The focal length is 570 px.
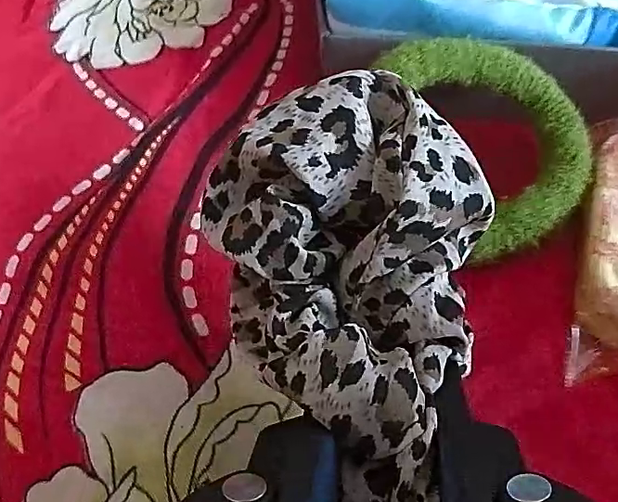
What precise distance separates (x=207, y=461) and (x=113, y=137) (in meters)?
0.115

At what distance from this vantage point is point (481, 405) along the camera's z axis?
14.8 centimetres

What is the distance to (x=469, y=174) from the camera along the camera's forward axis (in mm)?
113

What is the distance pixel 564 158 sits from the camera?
16.7cm

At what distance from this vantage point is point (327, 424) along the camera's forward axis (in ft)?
0.314

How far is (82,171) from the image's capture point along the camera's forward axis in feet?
0.601

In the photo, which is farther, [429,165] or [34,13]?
[34,13]

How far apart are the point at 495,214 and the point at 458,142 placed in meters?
0.058

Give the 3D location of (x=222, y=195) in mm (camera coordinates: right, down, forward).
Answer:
(-18, -12, 120)

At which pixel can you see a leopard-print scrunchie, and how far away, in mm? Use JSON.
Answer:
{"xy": [347, 225], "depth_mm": 115}

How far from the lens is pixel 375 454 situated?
93 mm

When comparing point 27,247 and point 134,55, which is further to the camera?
point 134,55

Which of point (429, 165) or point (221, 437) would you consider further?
point (221, 437)

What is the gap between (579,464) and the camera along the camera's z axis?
13.5 centimetres

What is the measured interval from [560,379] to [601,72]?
116mm

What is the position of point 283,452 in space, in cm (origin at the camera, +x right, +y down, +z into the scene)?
(-0.5, 3.3, 9.1)

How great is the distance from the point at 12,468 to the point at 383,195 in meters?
0.116

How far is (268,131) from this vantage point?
0.117 meters
